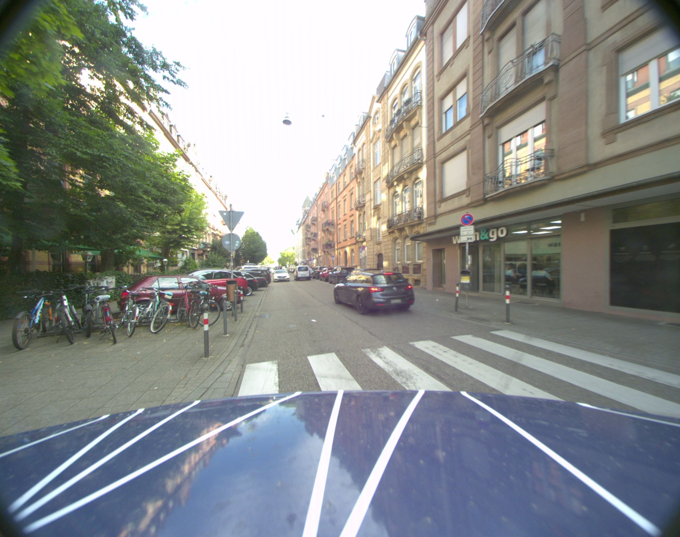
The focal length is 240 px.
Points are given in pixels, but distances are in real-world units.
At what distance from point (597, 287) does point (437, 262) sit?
292 inches

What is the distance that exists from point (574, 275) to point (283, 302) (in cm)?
1120

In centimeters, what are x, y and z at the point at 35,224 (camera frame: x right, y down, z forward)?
(-922, -140, 721)

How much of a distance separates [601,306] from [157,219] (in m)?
18.4

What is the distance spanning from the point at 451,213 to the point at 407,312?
7.66m

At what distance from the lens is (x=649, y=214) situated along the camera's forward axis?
7.42 metres

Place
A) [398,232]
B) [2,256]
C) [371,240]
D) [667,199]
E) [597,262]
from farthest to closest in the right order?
[371,240]
[398,232]
[2,256]
[597,262]
[667,199]

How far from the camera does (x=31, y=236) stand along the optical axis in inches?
241

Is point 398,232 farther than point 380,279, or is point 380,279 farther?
point 398,232

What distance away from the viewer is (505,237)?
35.6 ft

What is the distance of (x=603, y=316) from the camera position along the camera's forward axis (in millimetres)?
6584

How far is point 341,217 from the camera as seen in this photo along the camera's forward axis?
1370 inches

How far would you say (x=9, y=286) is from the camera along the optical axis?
22.4 ft

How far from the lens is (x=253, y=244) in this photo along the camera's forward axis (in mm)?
63700

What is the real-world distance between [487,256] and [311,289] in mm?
11943

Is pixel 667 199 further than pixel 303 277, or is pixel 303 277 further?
pixel 303 277

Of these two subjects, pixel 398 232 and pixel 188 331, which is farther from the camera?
pixel 398 232

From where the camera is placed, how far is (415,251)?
16.1 m

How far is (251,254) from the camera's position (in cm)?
6974

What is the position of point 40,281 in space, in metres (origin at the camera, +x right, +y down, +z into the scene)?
(-9.56, 0.32, 7.57)

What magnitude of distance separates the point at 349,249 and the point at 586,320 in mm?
24348

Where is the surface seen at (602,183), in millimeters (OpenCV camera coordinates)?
(7267, -2433, 6653)

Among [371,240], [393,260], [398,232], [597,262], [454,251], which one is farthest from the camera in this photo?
[371,240]
